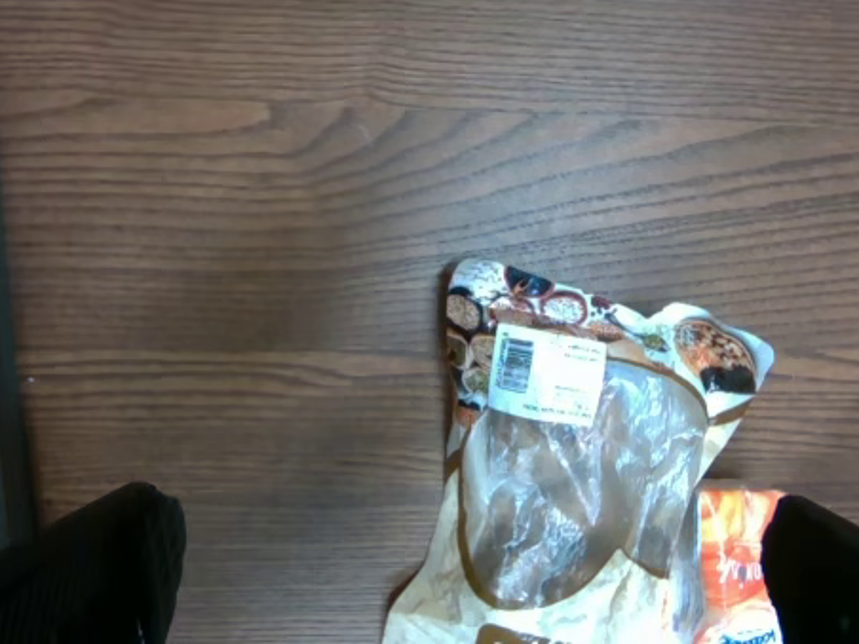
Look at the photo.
Give your best guess for how wide the white barcode label @ 548,365 is. (in mm) Answer in a sentence.
The true width of the white barcode label @ 548,365 is 48 mm.

Quick check: how far is the white barcode label @ 548,365 from the snack bag @ 603,390? (in mm) Answer in a sentence.
The real-world distance between the white barcode label @ 548,365 and the snack bag @ 603,390 is approximately 27 mm.

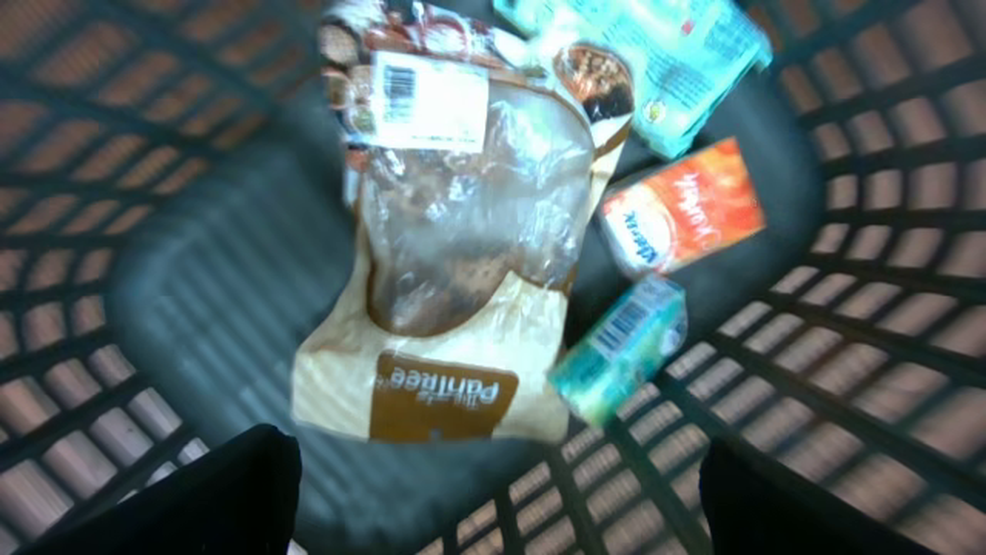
Give your best guess for how wide the white label @ 429,102 is. (in mm) Answer in a sentence.
The true width of the white label @ 429,102 is 50 mm.

